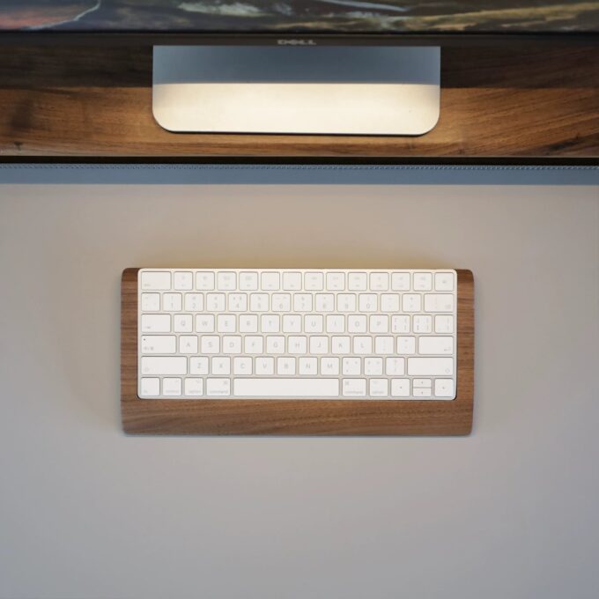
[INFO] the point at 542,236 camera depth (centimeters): 75.0
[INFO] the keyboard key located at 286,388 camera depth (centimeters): 72.6
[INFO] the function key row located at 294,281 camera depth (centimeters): 72.7
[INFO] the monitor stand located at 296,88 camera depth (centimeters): 66.7
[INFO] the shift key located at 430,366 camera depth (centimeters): 72.8
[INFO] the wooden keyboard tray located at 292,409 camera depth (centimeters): 72.8
